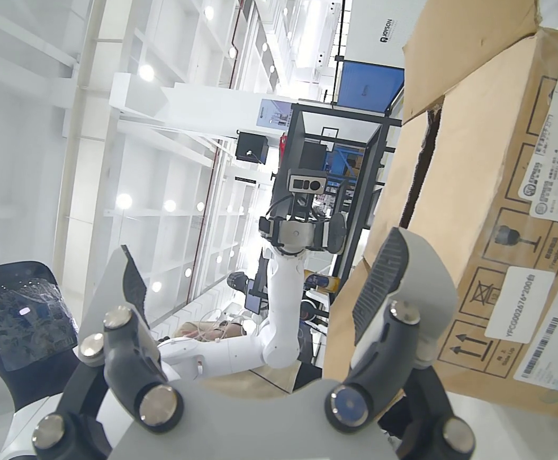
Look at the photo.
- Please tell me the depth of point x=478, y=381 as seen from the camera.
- 17.7 centimetres.
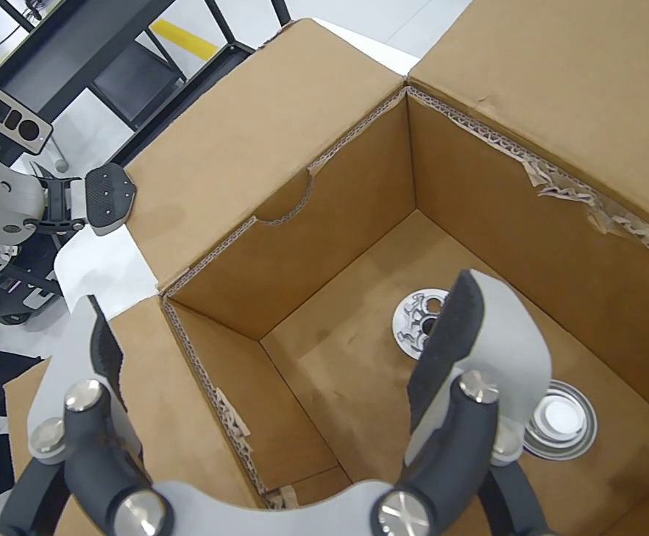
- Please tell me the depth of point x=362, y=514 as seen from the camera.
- 6.1 centimetres.
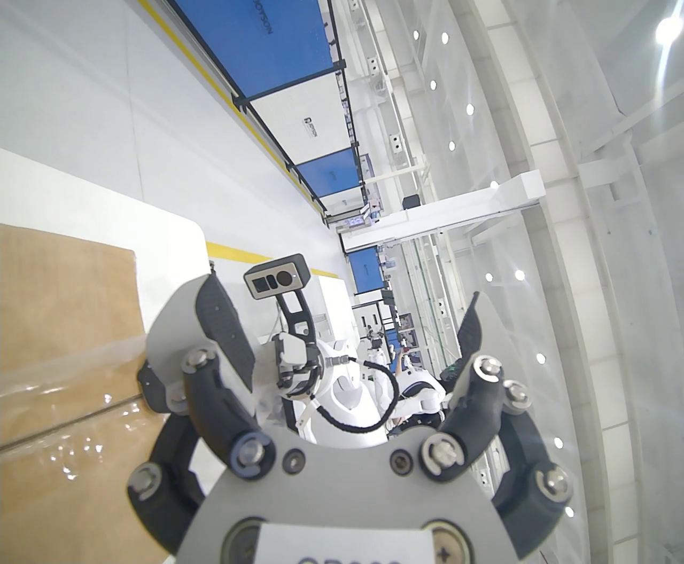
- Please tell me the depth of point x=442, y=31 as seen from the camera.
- 456.6 centimetres.
